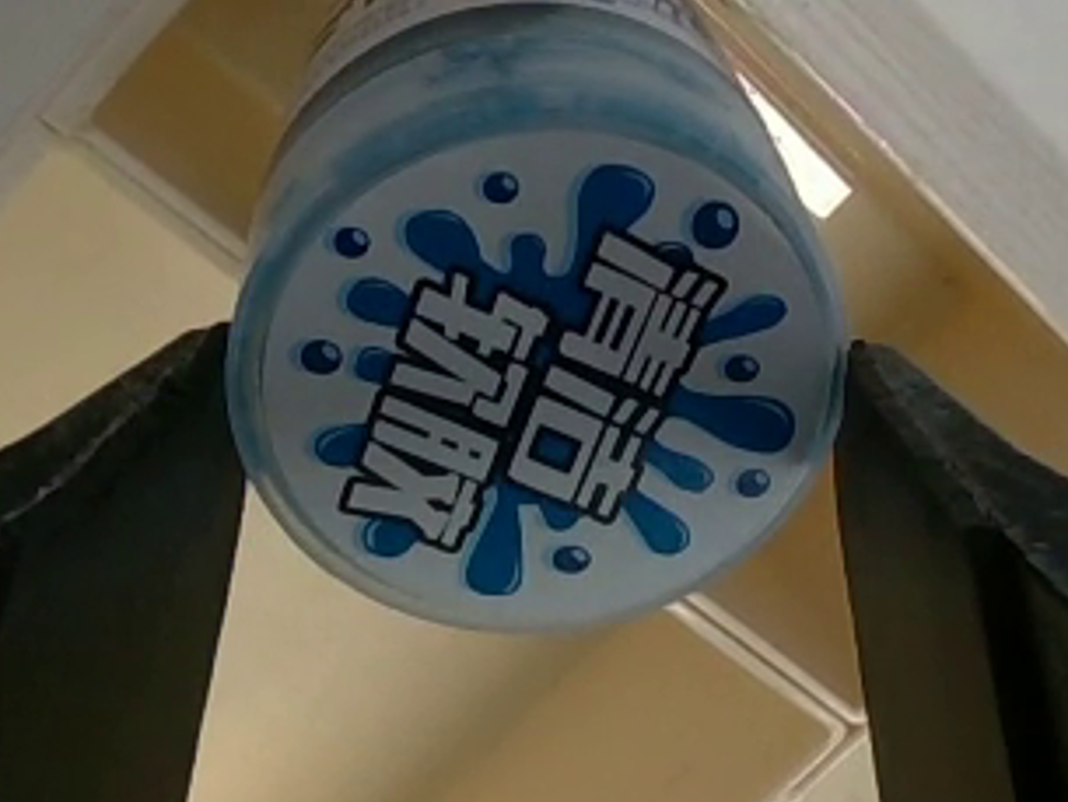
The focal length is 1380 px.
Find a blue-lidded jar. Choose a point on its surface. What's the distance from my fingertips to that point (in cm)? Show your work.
Where the fingertips would meet: pixel (544, 371), depth: about 14.9 cm
Blue-lidded jar: pixel (537, 341), depth: about 13.7 cm
Forward = object depth - fingertip depth = 13.7 - 14.9 = -1.2 cm
Right of the fingertips: about 0.0 cm
Down from the fingertips: about -0.4 cm
Total distance = sqrt(forward^2 + right^2 + down^2) = sqrt((-1.2)^2 + 0.0^2 + (-0.4)^2) = 1.3 cm
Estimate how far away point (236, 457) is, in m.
0.14
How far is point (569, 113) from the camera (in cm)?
12.8
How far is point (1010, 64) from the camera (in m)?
0.28
